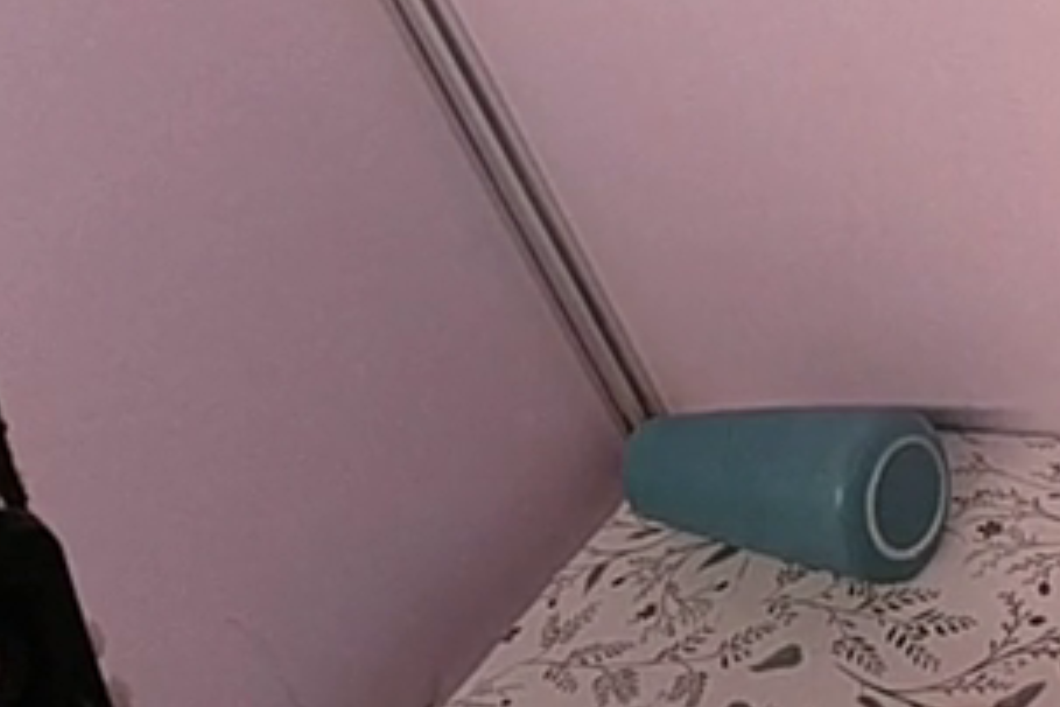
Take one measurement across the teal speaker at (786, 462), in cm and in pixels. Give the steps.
Real size ≈ 8.4 cm
Edge pixels: (782, 557), (789, 410)
Size in the image = √((789 - 782)² + (557 - 410)²) = 147 px
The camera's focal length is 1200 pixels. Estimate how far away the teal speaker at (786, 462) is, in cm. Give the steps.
Depth = focal length · real size / size in the image = 1200 · 8.4 / 147 = 68.6 cm
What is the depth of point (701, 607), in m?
0.736
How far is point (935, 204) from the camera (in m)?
0.659
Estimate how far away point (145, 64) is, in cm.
64.9
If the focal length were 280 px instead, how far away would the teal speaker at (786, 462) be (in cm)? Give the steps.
Depth = focal length · real size / size in the image = 280 · 8.4 / 147 = 16.0 cm
